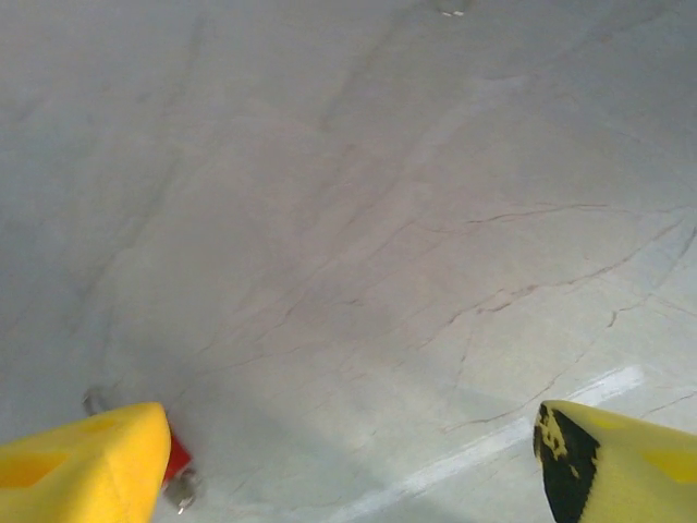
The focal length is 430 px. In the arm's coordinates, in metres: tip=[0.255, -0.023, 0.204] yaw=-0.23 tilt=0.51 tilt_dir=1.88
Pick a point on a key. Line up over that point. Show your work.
Key: pixel (183, 490)
Where the gripper would land: (430, 308)
Error right in the picture ≈ -0.199 m
Error up in the picture ≈ -0.156 m
Picture right, in the arm's axes = (cos(yaw), sin(yaw)) = (cos(-0.23), sin(-0.23)) = (0.974, -0.228)
Picture up, in the arm's axes = (-sin(yaw), cos(yaw)) = (0.228, 0.974)
Move = error right × picture right + error up × picture up = -0.199 × (0.974, -0.228) + (-0.156) × (0.228, 0.974) = (-0.229, -0.107) m
Target = tip + move = (0.255, -0.023) + (-0.229, -0.107) = (0.026, -0.130) m
Length of the move = √((-0.229)² + (-0.107)²) = 0.253 m
Lined up before moving (within 0.02 m)? 0.253 ≥ 0.02, so no
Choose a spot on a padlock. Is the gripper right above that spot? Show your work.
Padlock: pixel (178, 455)
Where the gripper would land: (430, 308)
Error right in the picture ≈ -0.200 m
Error up in the picture ≈ -0.126 m
Picture right, in the arm's axes = (cos(yaw), sin(yaw)) = (cos(-0.23), sin(-0.23)) = (0.974, -0.228)
Picture up, in the arm's axes = (-sin(yaw), cos(yaw)) = (0.228, 0.974)
Move = error right × picture right + error up × picture up = -0.200 × (0.974, -0.228) + (-0.126) × (0.228, 0.974) = (-0.224, -0.077) m
Target = tip + move = (0.255, -0.023) + (-0.224, -0.077) = (0.031, -0.100) m
Length of the move = √((-0.224)² + (-0.077)²) = 0.237 m
Lined up (within 0.02 m)? 0.237 ≥ 0.02, so no
